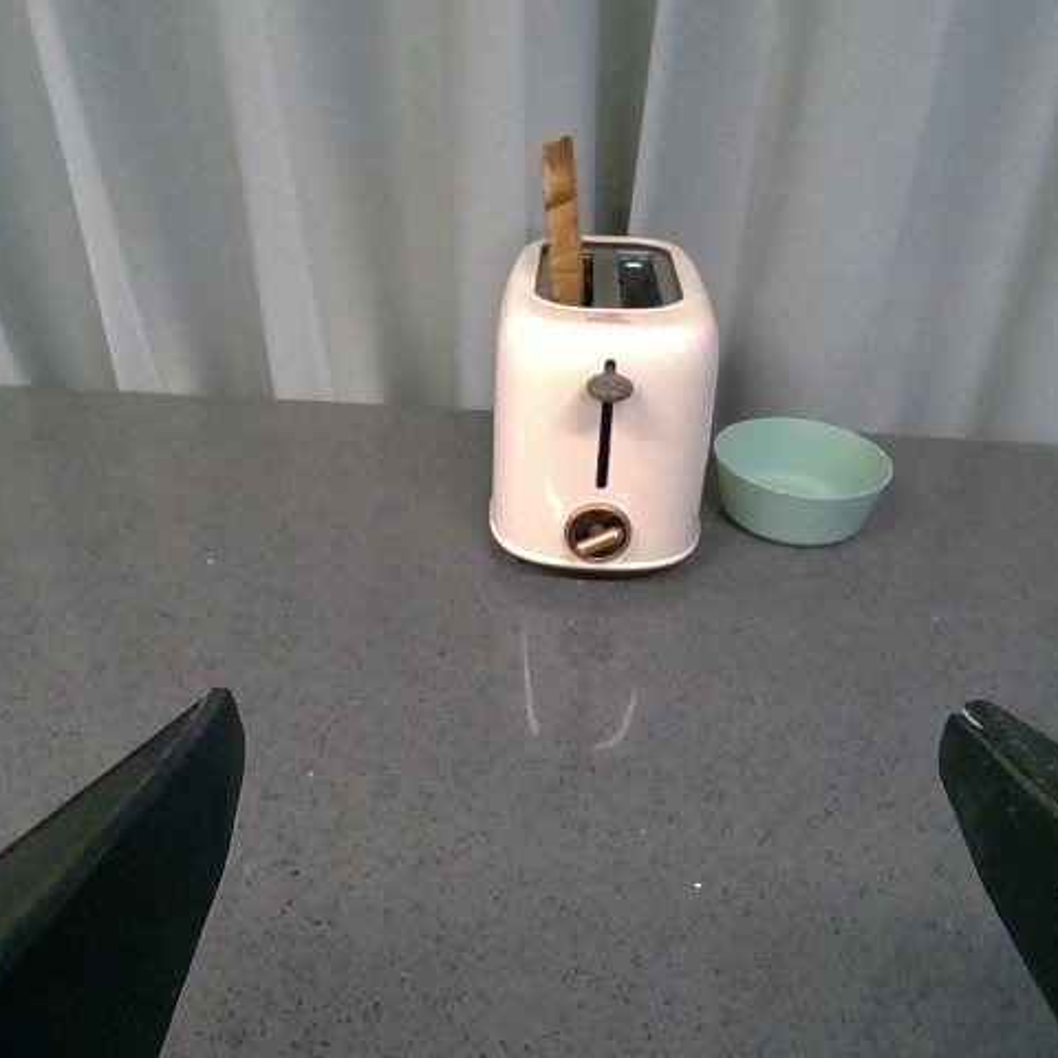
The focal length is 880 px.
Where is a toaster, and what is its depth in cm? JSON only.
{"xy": [607, 384], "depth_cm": 45.3}
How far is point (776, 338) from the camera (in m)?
0.723
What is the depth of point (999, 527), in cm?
62.3
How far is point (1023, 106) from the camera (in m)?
0.614
